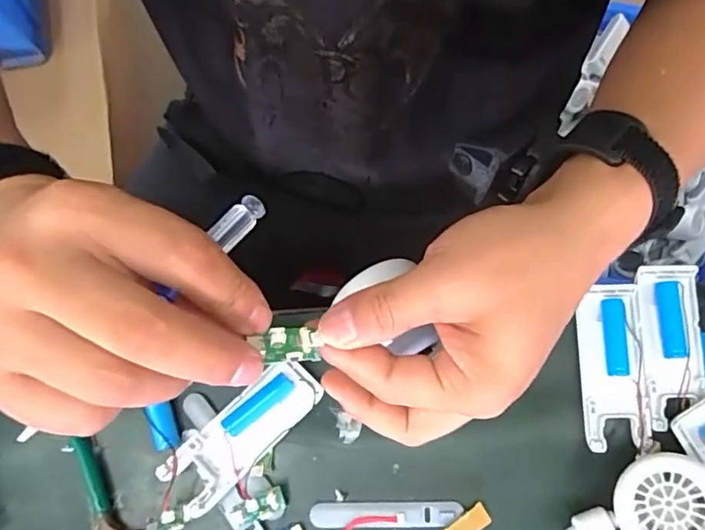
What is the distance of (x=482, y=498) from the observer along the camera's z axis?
330mm

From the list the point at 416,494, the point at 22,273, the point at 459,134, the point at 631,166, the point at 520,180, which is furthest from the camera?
the point at 459,134

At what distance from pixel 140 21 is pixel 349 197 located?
58.9cm

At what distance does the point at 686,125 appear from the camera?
0.273m

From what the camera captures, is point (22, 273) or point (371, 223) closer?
point (22, 273)

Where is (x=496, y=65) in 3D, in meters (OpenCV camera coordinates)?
(0.095, -0.127, 0.359)

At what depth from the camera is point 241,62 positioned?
0.335m

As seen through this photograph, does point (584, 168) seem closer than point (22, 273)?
No

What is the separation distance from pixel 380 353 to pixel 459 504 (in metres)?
0.154

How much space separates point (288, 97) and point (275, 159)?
0.089 metres

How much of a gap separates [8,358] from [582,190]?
22.7cm

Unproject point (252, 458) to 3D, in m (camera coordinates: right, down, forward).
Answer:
(-0.059, 0.119, 0.334)

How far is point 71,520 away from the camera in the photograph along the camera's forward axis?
13.93 inches

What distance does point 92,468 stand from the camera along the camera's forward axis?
1.146ft

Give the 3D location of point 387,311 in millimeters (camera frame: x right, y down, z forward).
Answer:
(16, 20, 229)

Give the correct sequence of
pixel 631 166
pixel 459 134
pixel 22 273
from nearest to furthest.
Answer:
pixel 22 273 < pixel 631 166 < pixel 459 134

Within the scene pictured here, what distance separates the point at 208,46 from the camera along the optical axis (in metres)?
0.381

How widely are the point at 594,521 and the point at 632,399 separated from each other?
0.080 metres

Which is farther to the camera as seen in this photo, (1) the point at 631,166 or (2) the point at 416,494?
(2) the point at 416,494

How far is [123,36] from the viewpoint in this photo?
84.4cm

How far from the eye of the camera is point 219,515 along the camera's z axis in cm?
34.2

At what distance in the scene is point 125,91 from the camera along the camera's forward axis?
822mm

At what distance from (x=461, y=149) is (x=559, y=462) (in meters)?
0.207
